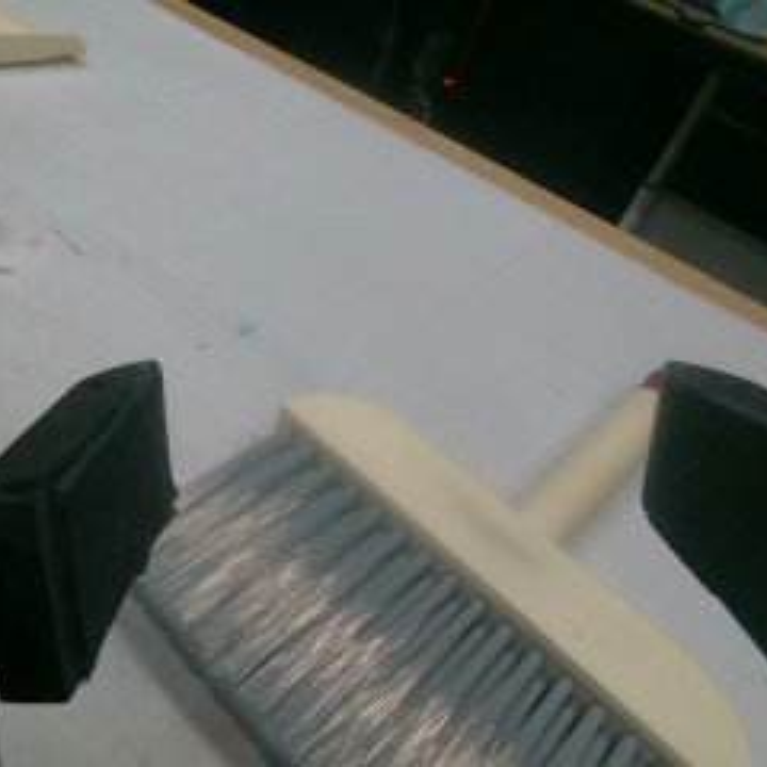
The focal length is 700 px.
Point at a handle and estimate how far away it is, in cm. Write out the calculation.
Location: (560, 503)
Endpoints: (583, 436), (626, 479)
Span in the image = sqrt((626 - 583)^2 + (479 - 436)^2) = 61 px
Actual span: about 2.3 cm
Distance = focal length * actual span / span in the image = 700 * 2.3 / 61 = 26.4 cm
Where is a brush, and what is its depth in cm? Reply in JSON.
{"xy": [391, 624], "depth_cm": 19.0}
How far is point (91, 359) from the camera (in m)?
0.240
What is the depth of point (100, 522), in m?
0.075
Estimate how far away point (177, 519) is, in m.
0.198
